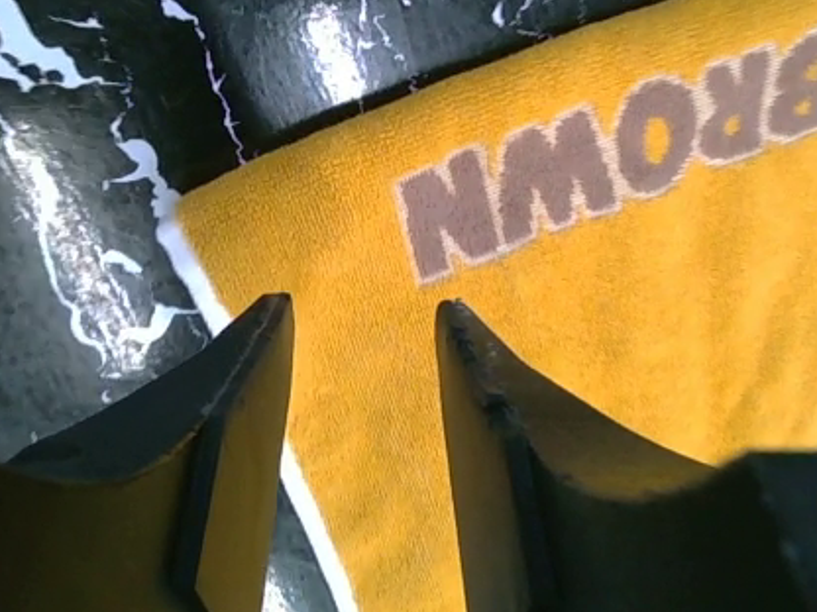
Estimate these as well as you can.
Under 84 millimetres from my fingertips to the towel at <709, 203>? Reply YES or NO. NO
